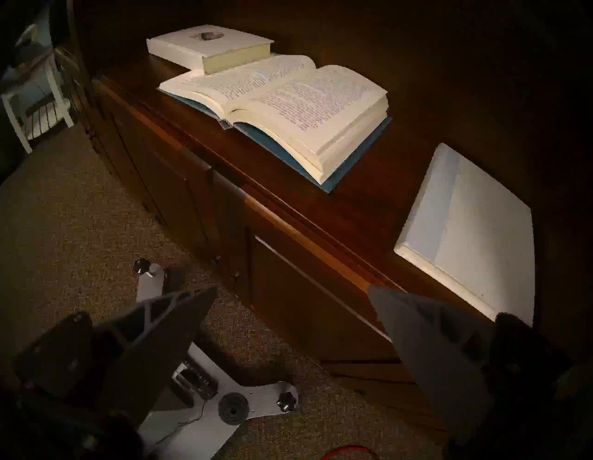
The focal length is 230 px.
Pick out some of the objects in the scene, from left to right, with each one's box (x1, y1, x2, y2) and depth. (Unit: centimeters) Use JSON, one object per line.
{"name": "dark wooden cabinet", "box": [68, 75, 103, 136], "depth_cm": 54.8}
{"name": "dark wooden cabinet", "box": [90, 136, 120, 179], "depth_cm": 82.7}
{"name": "dark wooden cabinet", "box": [94, 109, 159, 217], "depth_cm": 53.2}
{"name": "dark wooden cabinet", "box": [115, 118, 209, 256], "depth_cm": 45.6}
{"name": "closed white book", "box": [147, 25, 273, 75], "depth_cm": 33.4}
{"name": "open book", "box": [159, 55, 388, 184], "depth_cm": 26.9}
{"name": "dark wooden cabinet", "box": [211, 171, 251, 307], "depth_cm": 39.3}
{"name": "dark wooden cabinet", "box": [246, 196, 385, 334], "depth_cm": 24.9}
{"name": "dark wooden cabinet", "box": [250, 229, 397, 361], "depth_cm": 41.7}
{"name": "dark wooden cabinet", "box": [323, 361, 414, 383], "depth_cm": 33.8}
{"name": "dark wooden cabinet", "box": [336, 377, 448, 443], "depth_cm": 42.2}
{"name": "closed white book", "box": [394, 144, 535, 326], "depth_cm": 24.9}

